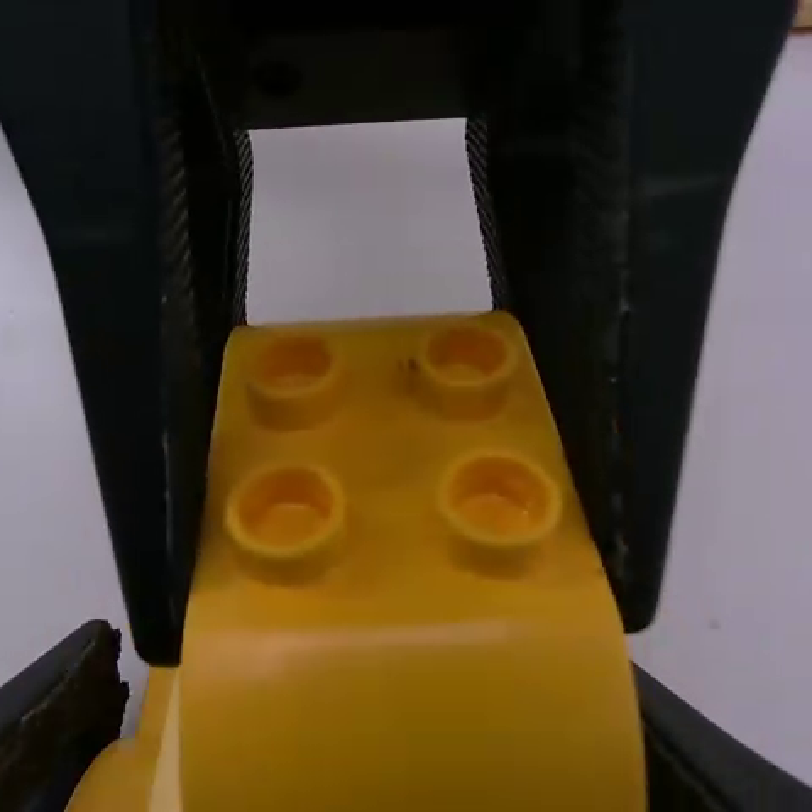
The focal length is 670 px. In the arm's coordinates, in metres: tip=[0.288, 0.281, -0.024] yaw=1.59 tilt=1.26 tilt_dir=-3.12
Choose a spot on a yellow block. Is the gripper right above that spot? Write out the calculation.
Yellow block: pixel (395, 542)
Where the gripper would land: (331, 657)
Error right in the image: about 0.006 m
Error up in the image: about -0.013 m (measured in the arm's xy plane; from this camera angle, the point appears above the landing spot)
Image right, in the arm's axes = (cos(yaw), sin(yaw)) = (cos(1.59), sin(1.59)) = (-0.019, 1.000)
Image up, in the arm's axes = (-sin(yaw), cos(yaw)) = (-1.000, -0.019)
Move = error right * image right + error up * image up = 0.006 * (-0.019, 1.000) + (-0.013) * (-1.000, -0.019) = (0.013, 0.006) m
Target = tip + move = (0.288, 0.281) + (0.013, 0.006) = (0.301, 0.287) m
Length of the move = sqrt(0.013^2 + 0.006^2) = 0.014 m
Lined up (within 0.02 m)? 0.014 < 0.02, so yes
